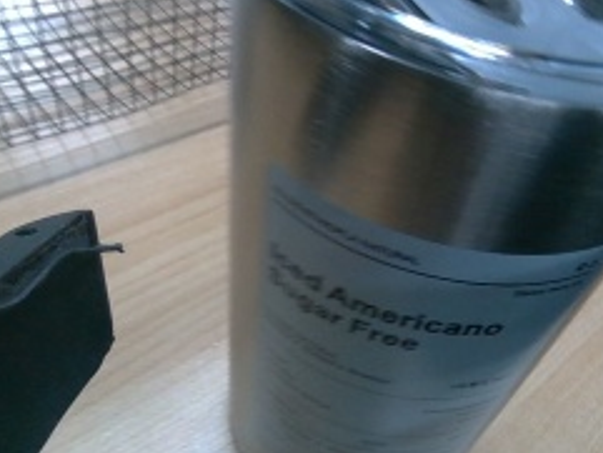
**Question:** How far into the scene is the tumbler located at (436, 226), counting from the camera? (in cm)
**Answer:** 8.2 cm

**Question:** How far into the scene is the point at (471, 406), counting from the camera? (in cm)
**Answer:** 12.1 cm

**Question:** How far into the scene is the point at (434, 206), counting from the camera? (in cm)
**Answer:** 7.9 cm

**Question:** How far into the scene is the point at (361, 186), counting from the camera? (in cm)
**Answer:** 8.2 cm

